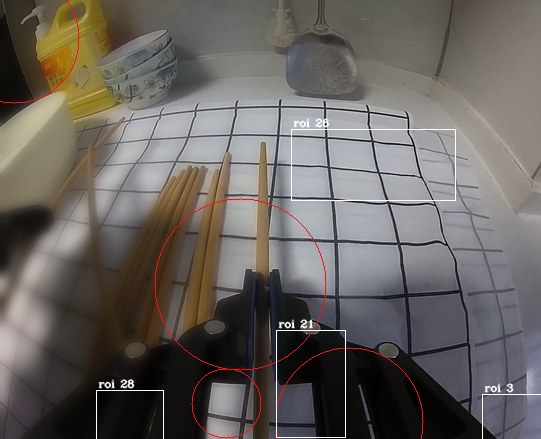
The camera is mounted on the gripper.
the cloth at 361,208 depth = 18.5 centimeters
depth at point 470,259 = 15.3 centimeters
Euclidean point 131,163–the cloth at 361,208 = 22.4 centimeters
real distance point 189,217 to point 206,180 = 4.2 centimeters
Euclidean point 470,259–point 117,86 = 43.9 centimeters
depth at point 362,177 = 20.7 centimeters
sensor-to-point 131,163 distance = 22.9 centimeters
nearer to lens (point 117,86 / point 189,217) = Point 189,217
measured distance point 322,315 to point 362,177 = 12.6 centimeters
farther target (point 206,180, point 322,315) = Point 206,180
